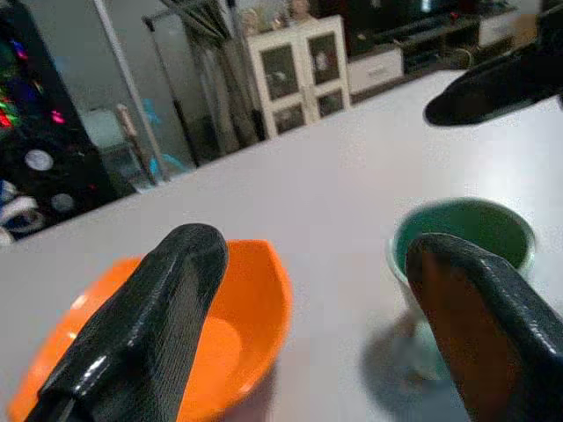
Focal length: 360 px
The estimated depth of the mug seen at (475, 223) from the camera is twenty-four centimetres.
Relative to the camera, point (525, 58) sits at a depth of nineteen centimetres.
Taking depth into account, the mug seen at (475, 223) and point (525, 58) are eleven centimetres apart.
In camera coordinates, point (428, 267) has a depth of nine centimetres.
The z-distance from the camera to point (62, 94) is one hundred centimetres.
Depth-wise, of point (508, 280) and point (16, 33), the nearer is point (508, 280).
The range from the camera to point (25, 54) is ninety-three centimetres.
